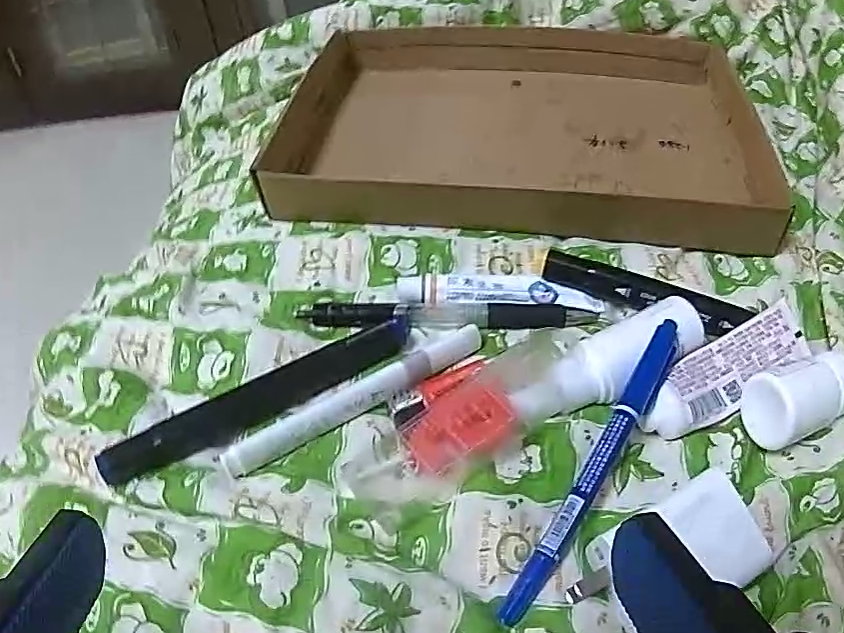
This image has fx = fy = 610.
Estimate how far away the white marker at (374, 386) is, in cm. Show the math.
Actual span ≈ 12.8 cm
Endpoints: (222, 466), (478, 333)
Span in pixels = √((478 - 222)² + (466 - 333)²) = 288 px
Distance from the camera = focal length · actual span / span in pixels = 610 · 12.8 / 288 = 27.1 cm
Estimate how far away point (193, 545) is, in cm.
21.6
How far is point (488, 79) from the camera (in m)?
0.438
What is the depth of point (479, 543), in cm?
21.2
